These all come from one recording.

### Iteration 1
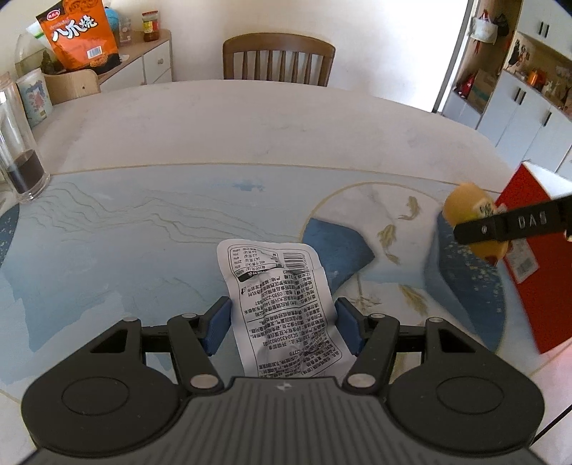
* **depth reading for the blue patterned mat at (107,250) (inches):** 8.4
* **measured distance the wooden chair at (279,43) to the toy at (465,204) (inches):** 39.5
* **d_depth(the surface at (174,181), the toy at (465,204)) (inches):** 3.5
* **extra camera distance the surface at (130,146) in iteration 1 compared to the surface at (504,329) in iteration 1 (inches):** 4.6
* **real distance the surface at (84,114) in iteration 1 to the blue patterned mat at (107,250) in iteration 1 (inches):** 15.3

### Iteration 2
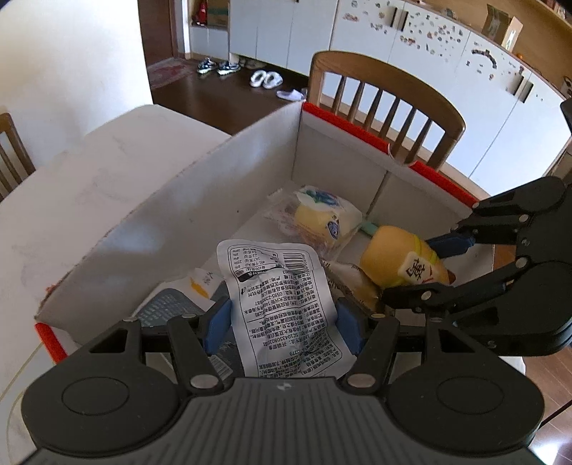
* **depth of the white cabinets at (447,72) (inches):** 43.8
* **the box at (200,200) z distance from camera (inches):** 7.9
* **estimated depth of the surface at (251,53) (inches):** 74.1
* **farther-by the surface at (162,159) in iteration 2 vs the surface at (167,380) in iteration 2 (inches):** 10.9
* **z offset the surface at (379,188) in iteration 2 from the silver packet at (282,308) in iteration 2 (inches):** 3.8
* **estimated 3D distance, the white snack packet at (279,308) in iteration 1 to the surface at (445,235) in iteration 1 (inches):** 9.3
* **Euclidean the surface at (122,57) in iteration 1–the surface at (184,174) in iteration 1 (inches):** 24.5
